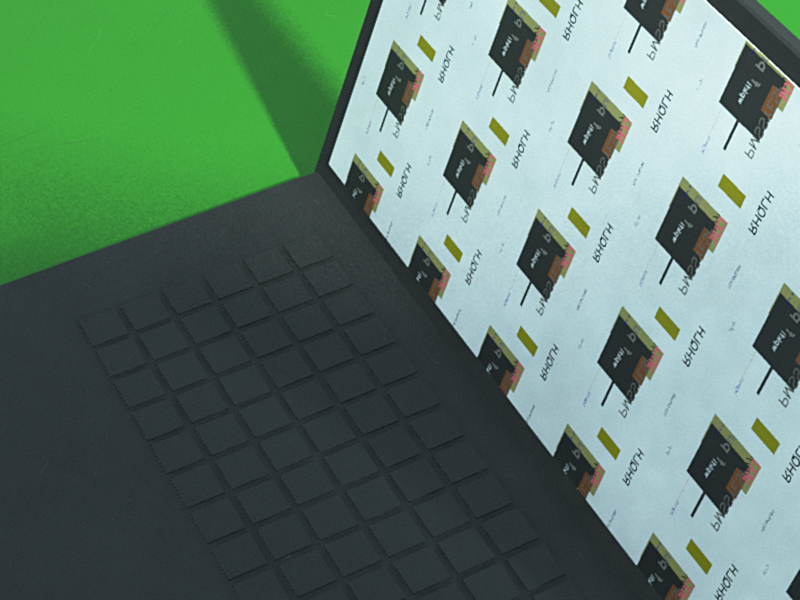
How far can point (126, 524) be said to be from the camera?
721 millimetres

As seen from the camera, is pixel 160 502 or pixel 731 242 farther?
pixel 160 502

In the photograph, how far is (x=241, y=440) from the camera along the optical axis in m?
0.748

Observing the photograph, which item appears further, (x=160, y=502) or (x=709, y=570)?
(x=160, y=502)

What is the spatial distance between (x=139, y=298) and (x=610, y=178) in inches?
8.80

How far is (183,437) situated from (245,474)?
1.24 inches

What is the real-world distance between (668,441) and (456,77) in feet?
0.589

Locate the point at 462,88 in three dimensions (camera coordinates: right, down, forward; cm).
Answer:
(2.5, -8.5, 75.9)

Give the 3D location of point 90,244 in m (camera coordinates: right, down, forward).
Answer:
(-0.137, -0.025, 0.843)

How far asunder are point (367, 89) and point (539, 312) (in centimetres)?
14.5

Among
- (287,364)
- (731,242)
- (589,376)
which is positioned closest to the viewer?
(731,242)

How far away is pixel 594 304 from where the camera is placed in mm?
703

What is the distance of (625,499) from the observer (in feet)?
2.292

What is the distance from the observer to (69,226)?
33.51 inches

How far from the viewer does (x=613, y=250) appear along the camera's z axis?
0.691 meters

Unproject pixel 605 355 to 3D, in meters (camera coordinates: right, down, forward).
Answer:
(0.076, 0.020, 0.700)

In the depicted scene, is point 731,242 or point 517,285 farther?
point 517,285

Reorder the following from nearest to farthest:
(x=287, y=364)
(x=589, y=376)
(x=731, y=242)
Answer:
(x=731, y=242), (x=589, y=376), (x=287, y=364)

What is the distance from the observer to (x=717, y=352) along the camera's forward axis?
2.133 ft

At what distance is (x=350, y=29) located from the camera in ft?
3.114

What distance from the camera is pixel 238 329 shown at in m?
0.791

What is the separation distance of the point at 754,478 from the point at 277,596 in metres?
0.181

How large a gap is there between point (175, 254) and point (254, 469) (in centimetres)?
12.6
